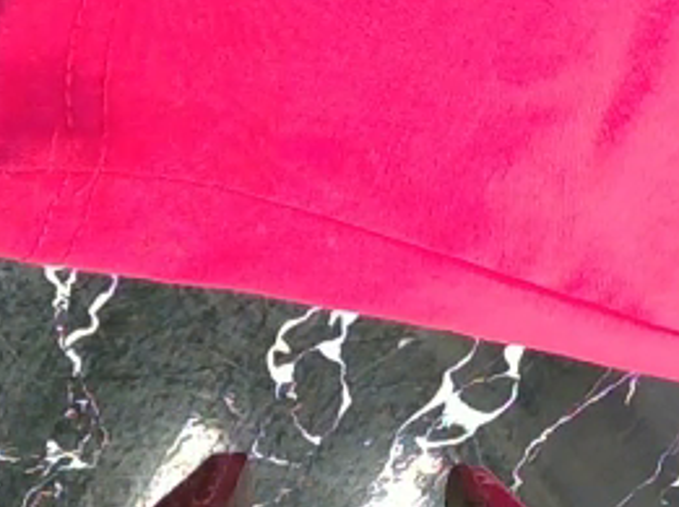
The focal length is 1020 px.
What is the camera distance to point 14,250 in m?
0.168

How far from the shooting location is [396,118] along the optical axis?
19.4 centimetres

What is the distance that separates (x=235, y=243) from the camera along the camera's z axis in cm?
19.3

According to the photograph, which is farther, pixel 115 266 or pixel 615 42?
pixel 615 42

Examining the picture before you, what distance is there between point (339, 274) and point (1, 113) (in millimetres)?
75

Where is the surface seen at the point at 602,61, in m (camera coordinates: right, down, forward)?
(0.053, -0.038, 0.206)

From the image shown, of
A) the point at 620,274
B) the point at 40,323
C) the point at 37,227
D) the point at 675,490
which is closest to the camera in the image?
the point at 37,227

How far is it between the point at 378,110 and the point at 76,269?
0.064 m

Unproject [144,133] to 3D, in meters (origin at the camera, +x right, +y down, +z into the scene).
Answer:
(-0.033, -0.020, 0.173)

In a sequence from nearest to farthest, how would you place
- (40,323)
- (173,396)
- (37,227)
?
(37,227) → (40,323) → (173,396)

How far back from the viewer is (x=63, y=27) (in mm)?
159

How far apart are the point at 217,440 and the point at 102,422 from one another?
0.028m

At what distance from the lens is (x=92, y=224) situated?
173 millimetres

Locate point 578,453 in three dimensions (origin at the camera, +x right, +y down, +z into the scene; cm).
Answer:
(6.9, 5.8, 28.8)

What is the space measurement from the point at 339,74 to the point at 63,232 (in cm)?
5.6

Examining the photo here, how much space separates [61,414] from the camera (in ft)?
0.697

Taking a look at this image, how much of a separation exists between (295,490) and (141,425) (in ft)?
0.165

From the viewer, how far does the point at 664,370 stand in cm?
26.7

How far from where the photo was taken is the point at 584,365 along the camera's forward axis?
0.871ft

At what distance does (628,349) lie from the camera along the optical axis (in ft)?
0.837

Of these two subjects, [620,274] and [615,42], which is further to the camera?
[620,274]
